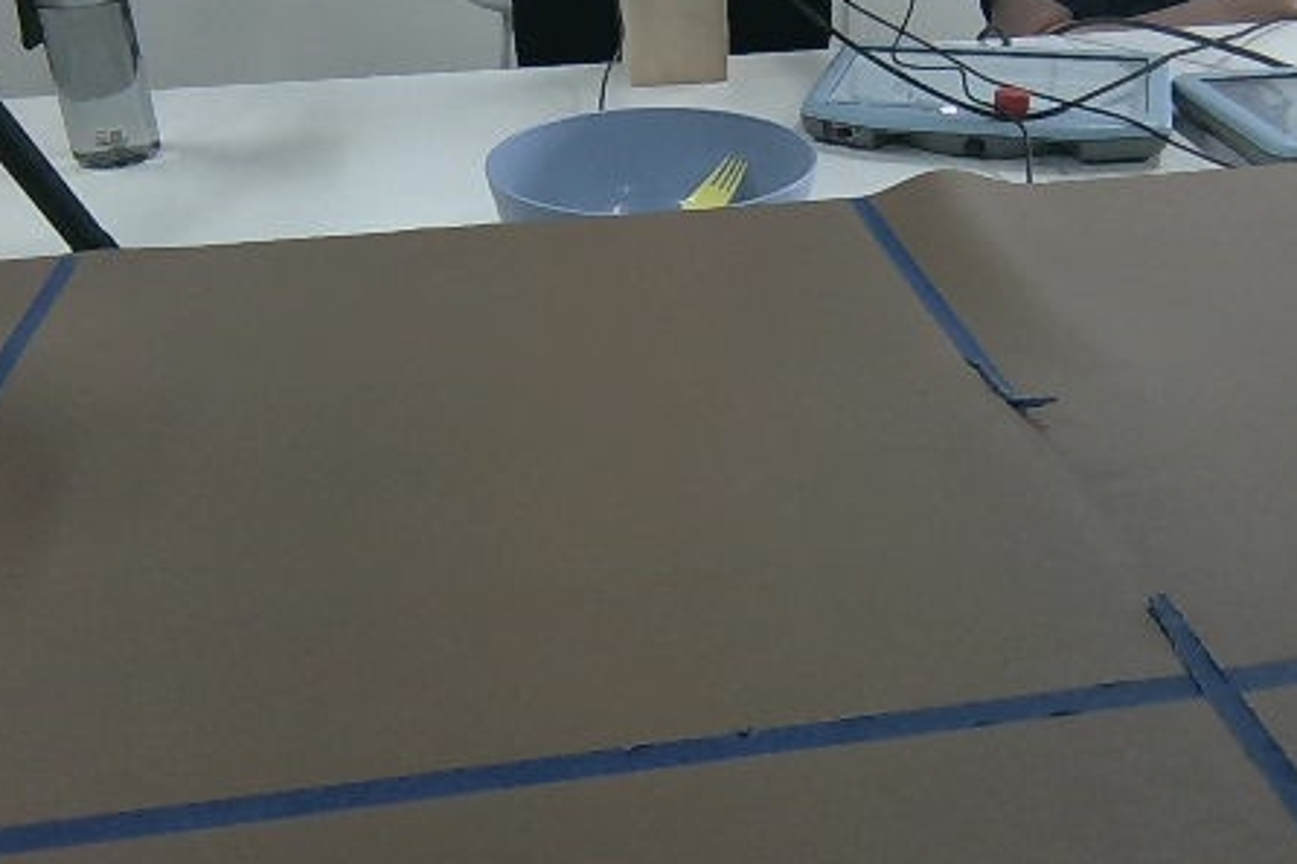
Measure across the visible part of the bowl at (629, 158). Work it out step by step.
Actual span ≈ 19.6 cm
Edge pixels: (486, 170), (811, 150)
Span in pixels = √((811 - 486)² + (170 - 150)²) = 326 px
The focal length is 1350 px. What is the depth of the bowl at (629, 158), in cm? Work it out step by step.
Distance = focal length × actual span / span in pixels = 1350 × 19.6 / 326 = 81.2 cm
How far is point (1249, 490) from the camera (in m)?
0.473
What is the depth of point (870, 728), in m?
0.373
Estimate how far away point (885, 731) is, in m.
0.372
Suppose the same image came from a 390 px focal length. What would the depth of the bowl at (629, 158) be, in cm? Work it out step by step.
Distance = focal length × actual span / span in pixels = 390 × 19.6 / 326 = 23.4 cm
